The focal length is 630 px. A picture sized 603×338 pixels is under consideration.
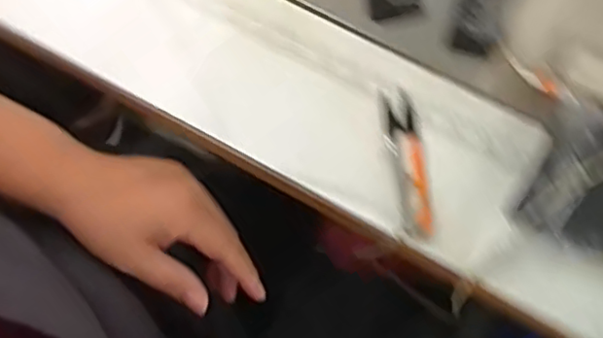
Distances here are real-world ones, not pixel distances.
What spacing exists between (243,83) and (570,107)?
0.234 m

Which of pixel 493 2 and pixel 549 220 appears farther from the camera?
pixel 493 2

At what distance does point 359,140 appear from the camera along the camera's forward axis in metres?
0.441

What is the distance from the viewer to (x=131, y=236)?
0.407m

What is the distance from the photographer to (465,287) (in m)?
0.418

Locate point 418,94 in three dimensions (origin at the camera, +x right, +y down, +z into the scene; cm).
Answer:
(8.3, -5.2, 44.5)

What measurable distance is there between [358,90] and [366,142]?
40 mm

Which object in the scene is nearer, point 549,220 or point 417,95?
point 549,220

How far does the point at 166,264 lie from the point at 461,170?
0.207 m

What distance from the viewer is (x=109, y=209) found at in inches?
16.02

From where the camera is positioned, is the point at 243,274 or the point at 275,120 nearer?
the point at 243,274

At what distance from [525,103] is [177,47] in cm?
26.1

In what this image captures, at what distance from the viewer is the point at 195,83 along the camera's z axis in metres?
0.482

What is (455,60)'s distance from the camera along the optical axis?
1.514 feet

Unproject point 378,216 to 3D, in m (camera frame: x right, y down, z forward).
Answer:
(0.052, 0.032, 0.423)

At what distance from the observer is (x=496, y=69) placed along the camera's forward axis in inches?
17.99

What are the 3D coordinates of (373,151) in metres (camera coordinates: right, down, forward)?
(0.050, -0.012, 0.436)

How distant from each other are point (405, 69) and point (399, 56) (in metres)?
0.011

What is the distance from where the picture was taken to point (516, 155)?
0.433m

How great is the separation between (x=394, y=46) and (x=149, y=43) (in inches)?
7.32

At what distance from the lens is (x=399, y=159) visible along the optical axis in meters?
0.432
